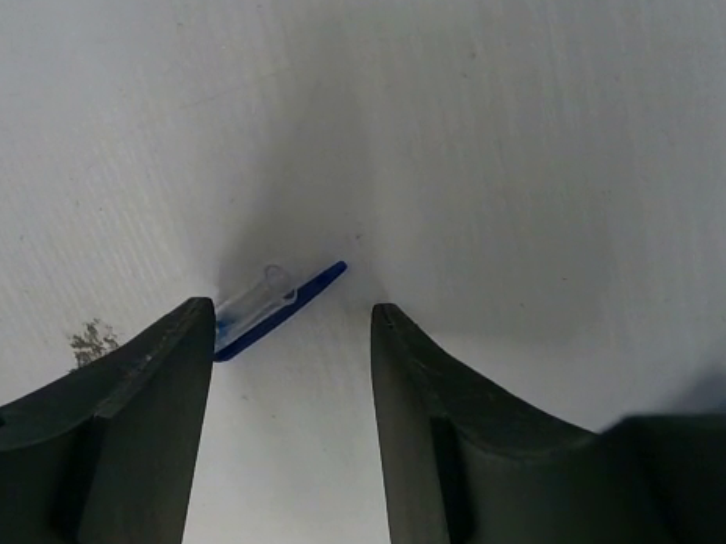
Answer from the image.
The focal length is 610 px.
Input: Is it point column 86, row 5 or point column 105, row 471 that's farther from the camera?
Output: point column 86, row 5
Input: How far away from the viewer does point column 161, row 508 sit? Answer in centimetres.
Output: 10.3
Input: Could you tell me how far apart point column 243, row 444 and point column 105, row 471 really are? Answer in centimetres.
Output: 10.7
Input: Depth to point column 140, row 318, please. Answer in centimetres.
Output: 16.5
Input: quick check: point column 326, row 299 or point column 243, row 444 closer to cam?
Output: point column 326, row 299
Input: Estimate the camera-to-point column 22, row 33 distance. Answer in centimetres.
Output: 13.3
